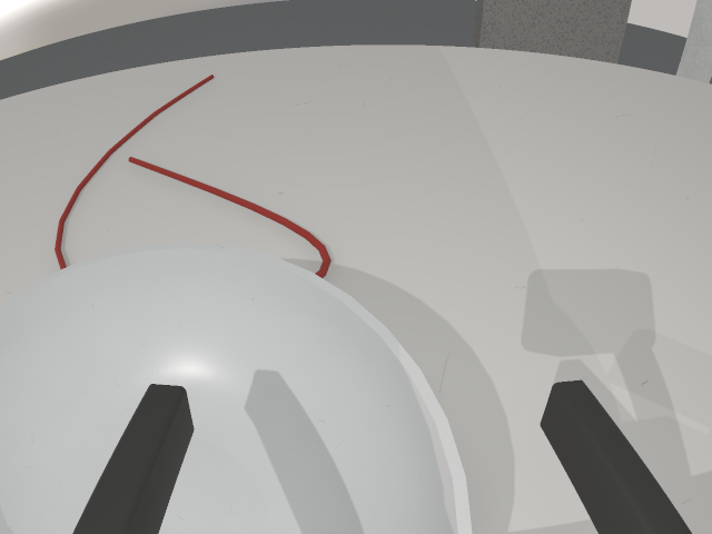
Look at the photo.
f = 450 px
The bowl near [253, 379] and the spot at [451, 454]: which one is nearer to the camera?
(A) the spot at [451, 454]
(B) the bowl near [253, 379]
A
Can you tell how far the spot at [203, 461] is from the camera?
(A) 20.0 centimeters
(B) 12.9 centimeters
B
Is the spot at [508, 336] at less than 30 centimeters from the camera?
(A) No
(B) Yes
B
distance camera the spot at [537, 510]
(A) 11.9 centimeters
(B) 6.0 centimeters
A
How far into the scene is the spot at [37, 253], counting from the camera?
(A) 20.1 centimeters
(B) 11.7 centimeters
A
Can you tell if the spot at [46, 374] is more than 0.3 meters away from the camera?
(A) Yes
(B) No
B
